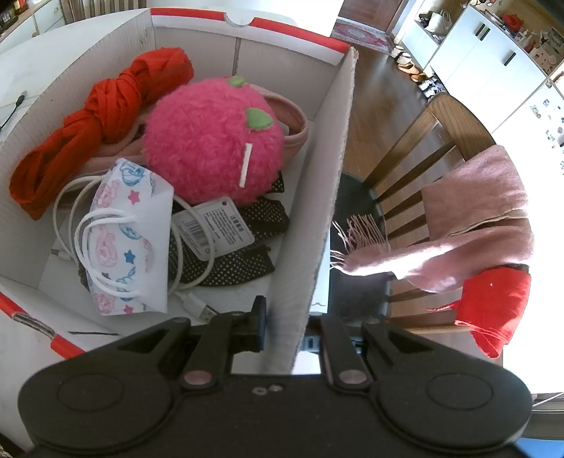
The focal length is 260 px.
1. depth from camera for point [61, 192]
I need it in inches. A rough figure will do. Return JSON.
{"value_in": 5}
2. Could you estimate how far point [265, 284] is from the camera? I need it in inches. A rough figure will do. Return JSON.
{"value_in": 8}
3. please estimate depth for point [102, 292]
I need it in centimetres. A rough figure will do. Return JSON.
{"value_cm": 15}
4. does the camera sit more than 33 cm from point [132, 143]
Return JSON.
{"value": false}
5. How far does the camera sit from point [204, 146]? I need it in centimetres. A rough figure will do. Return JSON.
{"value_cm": 13}
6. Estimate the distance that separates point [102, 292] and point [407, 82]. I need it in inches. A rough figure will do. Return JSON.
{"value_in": 96}
